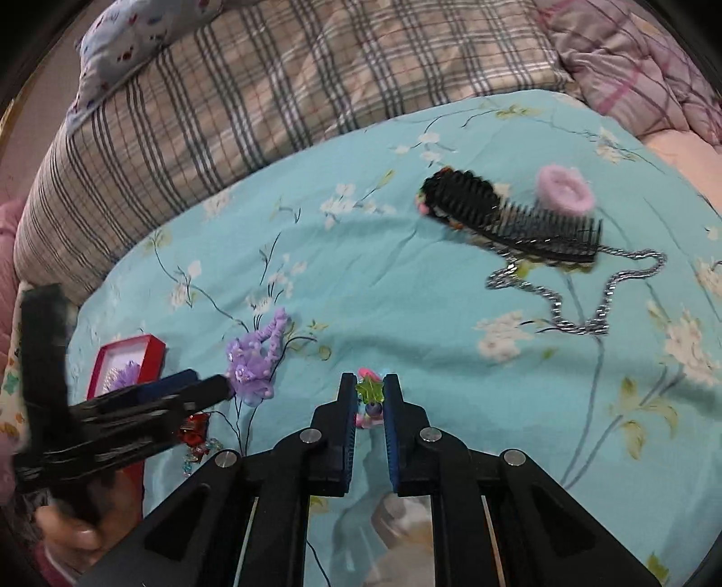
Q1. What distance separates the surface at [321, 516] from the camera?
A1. 128 mm, roughly.

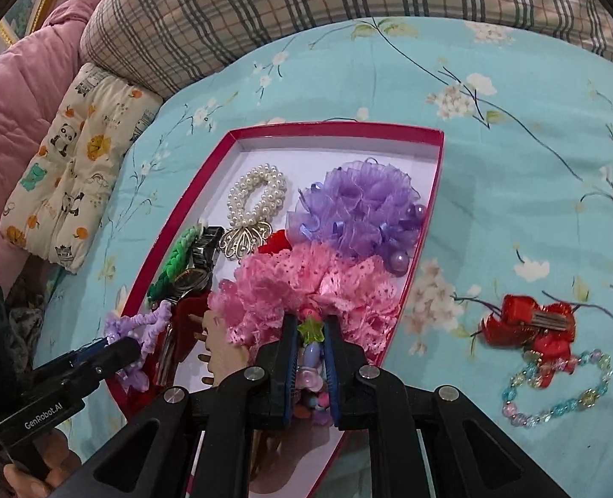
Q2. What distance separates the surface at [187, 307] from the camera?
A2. 168 mm, roughly.

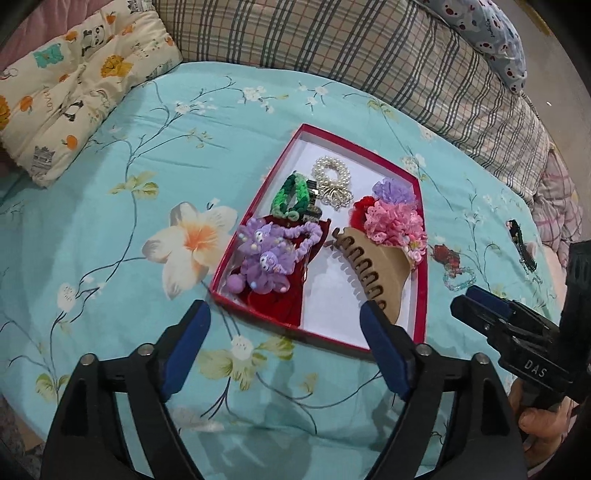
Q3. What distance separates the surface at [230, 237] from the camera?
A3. 222 mm, roughly.

